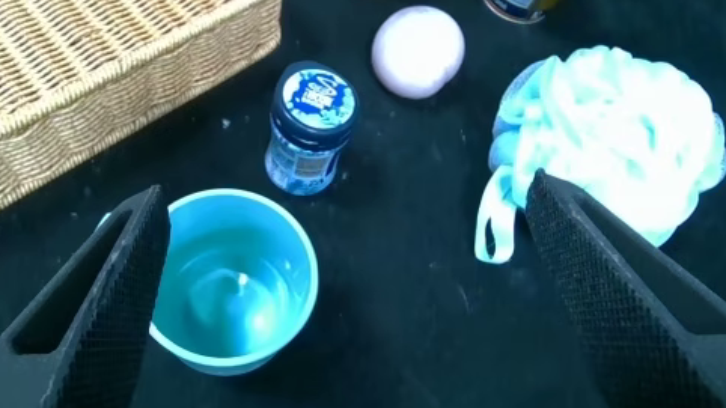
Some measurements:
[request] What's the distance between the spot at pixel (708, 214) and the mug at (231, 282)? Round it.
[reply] 0.37 m
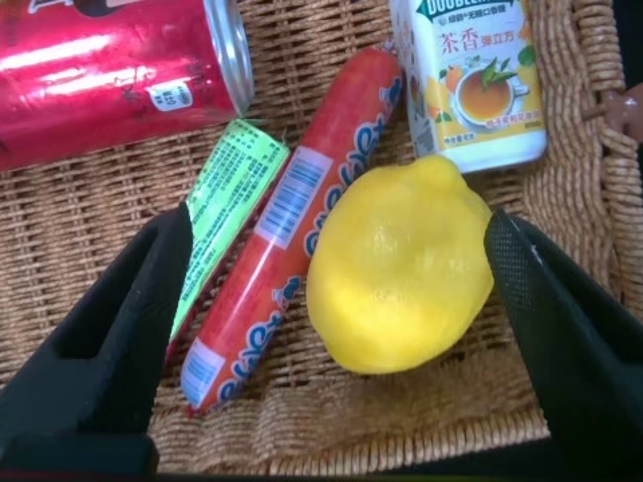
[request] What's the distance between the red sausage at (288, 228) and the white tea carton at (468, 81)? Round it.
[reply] 0.09 m
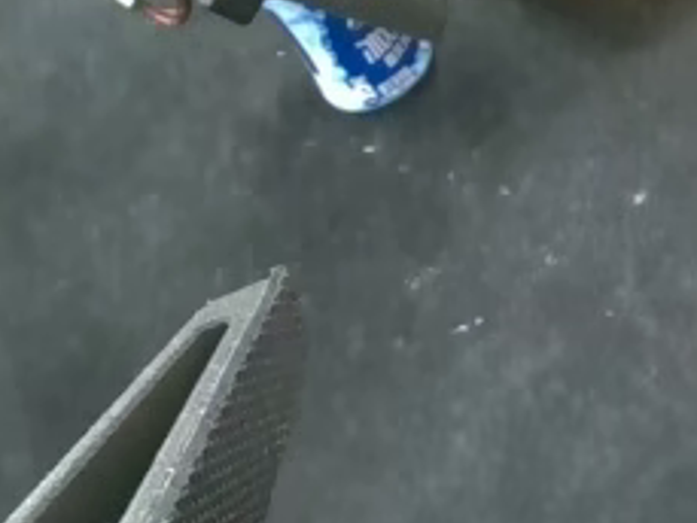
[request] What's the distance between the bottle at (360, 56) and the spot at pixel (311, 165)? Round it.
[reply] 0.05 m
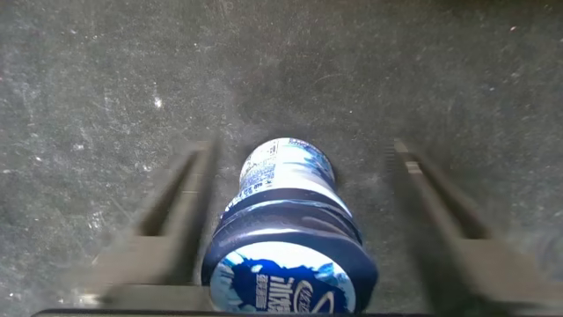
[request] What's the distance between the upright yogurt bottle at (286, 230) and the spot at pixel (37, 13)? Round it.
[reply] 0.15 m
